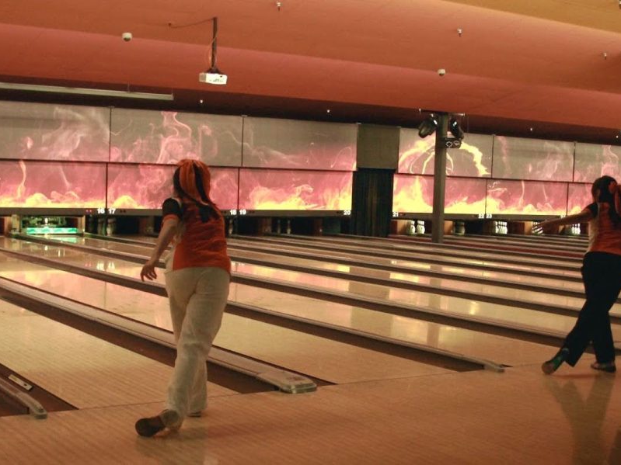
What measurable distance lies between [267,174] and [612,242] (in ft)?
35.9

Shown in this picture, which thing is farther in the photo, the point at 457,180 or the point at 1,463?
the point at 457,180

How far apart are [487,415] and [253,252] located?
817 centimetres

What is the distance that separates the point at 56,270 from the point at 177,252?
5729mm

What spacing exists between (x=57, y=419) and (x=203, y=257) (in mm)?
852

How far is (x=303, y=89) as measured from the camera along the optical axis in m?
11.8

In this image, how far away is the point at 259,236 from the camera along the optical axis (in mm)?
15201

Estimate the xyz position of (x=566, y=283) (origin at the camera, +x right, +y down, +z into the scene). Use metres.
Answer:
(2.66, 0.53, 8.94)

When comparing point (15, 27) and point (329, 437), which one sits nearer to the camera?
point (329, 437)

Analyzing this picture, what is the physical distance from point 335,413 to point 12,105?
1069 centimetres

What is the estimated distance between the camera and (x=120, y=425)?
320 cm

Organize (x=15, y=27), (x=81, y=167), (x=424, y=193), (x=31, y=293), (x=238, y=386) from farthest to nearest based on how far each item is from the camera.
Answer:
1. (x=424, y=193)
2. (x=81, y=167)
3. (x=15, y=27)
4. (x=31, y=293)
5. (x=238, y=386)

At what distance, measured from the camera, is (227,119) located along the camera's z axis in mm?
14485

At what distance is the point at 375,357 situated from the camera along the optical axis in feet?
15.5

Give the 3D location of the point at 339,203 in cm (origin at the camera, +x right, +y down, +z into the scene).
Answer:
(53, -53, 1584)

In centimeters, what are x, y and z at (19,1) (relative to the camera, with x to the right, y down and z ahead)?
(-267, -211, 774)

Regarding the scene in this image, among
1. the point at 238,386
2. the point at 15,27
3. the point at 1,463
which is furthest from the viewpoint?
the point at 15,27

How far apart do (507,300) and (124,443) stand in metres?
5.04

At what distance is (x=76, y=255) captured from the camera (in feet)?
33.8

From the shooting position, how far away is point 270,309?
20.9 ft

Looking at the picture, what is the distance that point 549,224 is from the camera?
15.0 feet

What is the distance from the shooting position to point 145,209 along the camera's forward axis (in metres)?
14.1
